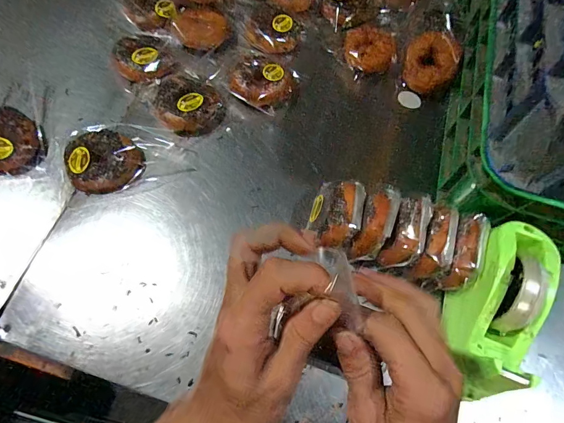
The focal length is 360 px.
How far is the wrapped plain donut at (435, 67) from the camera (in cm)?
59.7
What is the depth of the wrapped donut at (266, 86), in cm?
57.5
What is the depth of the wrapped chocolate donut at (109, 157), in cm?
51.5
